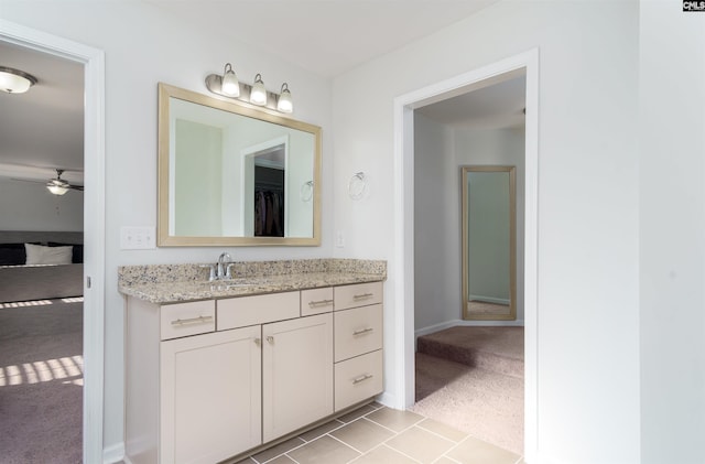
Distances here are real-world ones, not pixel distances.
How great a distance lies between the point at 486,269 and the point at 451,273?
544 millimetres

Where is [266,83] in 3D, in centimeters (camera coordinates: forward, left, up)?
(255, 60, 103)

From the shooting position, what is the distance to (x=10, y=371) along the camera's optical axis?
2.96m

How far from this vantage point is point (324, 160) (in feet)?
9.56

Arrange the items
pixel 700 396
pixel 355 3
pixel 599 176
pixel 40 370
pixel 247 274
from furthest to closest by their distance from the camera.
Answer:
pixel 40 370, pixel 247 274, pixel 355 3, pixel 599 176, pixel 700 396

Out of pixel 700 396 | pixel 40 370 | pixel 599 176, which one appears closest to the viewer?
pixel 700 396

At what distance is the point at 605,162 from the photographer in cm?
165

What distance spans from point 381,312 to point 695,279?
6.84ft

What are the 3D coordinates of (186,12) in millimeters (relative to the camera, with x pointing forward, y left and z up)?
(2094, 941, 1245)

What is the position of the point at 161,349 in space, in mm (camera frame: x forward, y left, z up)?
(1546, 801, -494)

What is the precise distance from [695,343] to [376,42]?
2.38 metres

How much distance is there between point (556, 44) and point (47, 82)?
355cm

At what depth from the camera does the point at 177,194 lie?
212 cm

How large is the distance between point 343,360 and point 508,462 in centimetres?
102

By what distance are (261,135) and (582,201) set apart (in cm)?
195

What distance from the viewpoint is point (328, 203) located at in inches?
116

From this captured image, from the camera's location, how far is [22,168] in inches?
230

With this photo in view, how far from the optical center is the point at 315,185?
284 cm

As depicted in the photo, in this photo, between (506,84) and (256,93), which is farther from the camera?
(506,84)

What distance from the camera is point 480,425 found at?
2.22 m

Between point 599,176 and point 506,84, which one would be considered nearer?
point 599,176

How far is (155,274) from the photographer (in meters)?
1.99

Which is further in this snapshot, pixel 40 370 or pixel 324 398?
pixel 40 370
